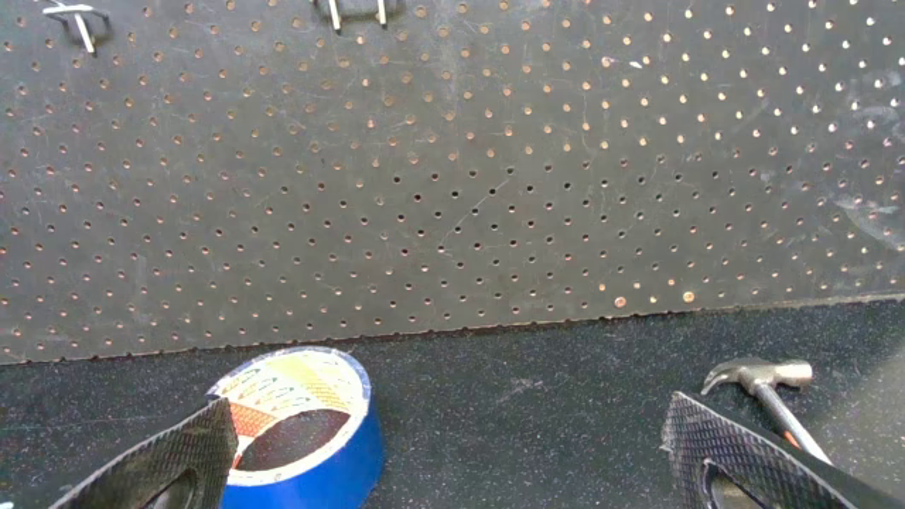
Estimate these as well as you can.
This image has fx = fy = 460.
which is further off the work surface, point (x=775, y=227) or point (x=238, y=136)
point (x=238, y=136)
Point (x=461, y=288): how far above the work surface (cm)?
3.4 cm
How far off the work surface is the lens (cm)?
23.1 cm
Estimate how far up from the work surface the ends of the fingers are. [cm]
15.3 cm
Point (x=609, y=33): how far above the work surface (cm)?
19.4 cm
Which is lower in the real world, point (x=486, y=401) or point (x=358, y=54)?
point (x=486, y=401)
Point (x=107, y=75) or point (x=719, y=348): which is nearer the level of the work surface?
point (x=719, y=348)
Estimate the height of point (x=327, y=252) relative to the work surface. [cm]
6.8 cm
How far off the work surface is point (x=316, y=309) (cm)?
2.5 cm
